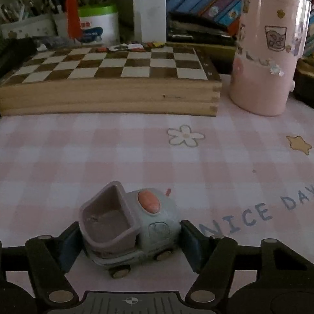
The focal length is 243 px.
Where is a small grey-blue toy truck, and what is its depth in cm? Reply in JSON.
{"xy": [129, 229], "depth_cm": 11.7}
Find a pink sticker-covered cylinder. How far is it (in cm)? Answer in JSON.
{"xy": [266, 54], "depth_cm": 22.1}
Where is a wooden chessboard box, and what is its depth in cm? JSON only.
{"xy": [106, 84], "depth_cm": 25.1}
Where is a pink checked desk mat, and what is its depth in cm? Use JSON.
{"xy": [100, 151], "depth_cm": 23.0}
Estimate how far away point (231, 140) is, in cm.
23.7
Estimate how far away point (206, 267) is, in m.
0.076
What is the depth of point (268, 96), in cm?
25.2
